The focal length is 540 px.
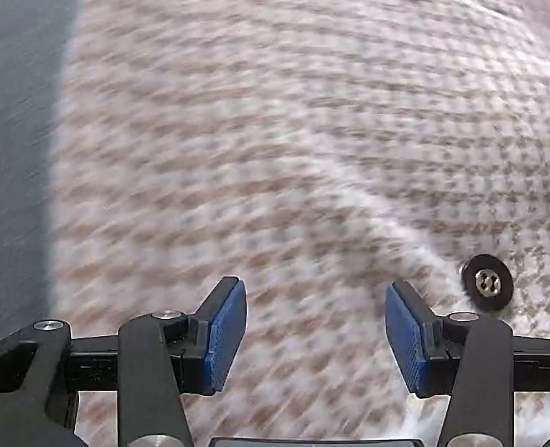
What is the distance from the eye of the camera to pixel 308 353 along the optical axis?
16.6 cm

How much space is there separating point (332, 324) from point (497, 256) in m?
0.078

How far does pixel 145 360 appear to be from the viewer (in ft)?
0.302

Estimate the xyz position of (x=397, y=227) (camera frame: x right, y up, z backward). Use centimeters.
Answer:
(4.4, -0.2, -19.0)

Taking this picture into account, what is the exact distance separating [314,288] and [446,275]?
52mm

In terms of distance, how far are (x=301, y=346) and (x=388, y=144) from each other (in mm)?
87

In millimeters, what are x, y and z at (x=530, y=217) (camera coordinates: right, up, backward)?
(110, 1, -212)

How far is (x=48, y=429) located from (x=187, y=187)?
11.5cm

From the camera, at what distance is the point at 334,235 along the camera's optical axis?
181 millimetres

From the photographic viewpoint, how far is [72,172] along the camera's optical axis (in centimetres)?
16.3

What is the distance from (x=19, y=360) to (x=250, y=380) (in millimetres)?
79

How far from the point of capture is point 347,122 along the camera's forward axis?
20.3 cm

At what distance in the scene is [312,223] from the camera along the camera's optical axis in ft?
0.593

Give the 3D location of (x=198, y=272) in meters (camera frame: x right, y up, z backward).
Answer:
(-0.024, -0.015, -0.167)

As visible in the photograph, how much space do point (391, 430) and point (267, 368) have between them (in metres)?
0.046

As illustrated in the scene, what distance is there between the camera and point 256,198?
0.590 ft

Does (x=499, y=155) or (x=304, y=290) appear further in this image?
(x=499, y=155)

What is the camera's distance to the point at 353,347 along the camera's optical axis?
171 millimetres

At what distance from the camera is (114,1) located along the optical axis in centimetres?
19.4
